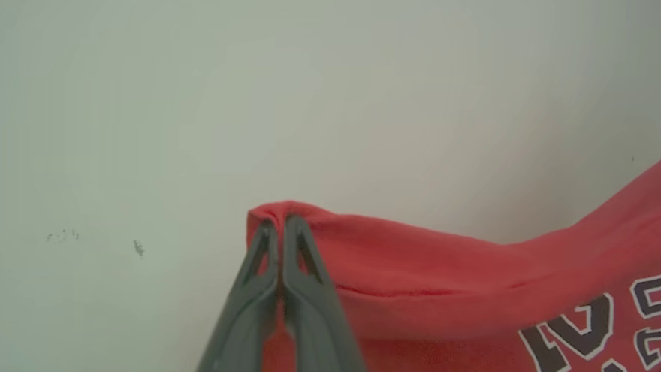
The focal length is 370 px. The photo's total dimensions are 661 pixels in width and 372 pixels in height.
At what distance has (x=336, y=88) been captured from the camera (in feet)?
0.807

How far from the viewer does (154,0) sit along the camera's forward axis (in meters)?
0.178

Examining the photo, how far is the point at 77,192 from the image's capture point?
16.5 cm

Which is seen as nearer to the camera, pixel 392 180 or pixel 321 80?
pixel 321 80

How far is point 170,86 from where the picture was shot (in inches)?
7.34

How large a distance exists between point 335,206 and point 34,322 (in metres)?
0.191

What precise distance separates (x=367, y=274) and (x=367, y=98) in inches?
6.13

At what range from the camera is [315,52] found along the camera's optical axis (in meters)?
0.235

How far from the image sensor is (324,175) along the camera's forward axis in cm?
24.8

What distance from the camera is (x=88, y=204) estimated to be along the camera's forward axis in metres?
0.168

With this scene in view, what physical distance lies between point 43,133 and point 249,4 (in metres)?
0.132

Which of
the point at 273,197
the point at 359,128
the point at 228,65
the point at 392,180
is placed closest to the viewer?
the point at 228,65

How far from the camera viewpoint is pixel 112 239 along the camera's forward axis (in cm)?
17.6

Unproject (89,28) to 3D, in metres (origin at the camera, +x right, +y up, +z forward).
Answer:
(-0.114, 0.076, 0.162)

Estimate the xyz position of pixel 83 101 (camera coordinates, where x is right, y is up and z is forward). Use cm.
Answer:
(-12.0, 4.2, 16.3)

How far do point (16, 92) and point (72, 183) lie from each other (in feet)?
0.154

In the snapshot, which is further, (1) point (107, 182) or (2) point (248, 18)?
(2) point (248, 18)

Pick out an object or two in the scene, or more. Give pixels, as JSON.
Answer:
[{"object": "red garment", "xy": [470, 324]}]
